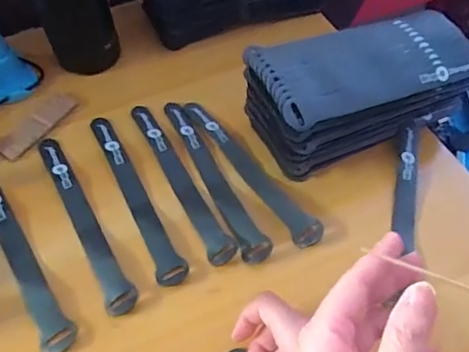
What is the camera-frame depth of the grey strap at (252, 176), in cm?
47.0
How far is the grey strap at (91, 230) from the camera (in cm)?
43.9
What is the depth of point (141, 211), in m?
0.451
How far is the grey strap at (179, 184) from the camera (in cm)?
46.4
